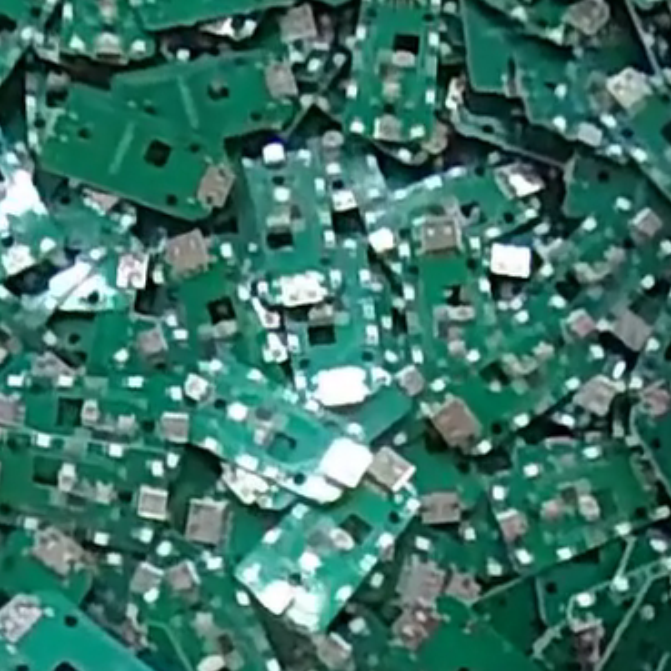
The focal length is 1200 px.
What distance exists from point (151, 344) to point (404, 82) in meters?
0.132

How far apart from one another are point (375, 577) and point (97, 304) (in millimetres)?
128

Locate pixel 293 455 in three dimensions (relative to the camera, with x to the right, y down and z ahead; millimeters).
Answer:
(-13, 38, 385)

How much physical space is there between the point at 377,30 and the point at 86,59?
0.344 ft

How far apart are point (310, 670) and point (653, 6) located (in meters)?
0.260

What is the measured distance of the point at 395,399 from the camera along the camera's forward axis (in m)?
0.397

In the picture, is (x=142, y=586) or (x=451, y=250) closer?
(x=142, y=586)

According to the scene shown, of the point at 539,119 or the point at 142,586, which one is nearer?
the point at 142,586

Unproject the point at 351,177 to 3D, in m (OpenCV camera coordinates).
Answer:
(0.006, -0.056, 0.429)

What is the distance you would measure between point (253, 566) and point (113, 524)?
46 millimetres

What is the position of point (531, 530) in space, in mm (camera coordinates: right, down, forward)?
(63, 62, 387)

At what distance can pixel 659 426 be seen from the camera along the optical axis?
400 mm

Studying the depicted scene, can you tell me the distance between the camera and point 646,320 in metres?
0.422

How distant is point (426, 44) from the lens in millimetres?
433

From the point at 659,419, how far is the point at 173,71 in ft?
0.674

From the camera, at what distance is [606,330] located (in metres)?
0.413

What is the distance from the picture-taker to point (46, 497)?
0.368 metres

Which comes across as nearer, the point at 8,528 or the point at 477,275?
the point at 8,528

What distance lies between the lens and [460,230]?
0.418 m

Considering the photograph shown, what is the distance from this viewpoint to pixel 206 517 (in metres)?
0.379

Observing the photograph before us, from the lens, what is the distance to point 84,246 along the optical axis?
0.405 meters
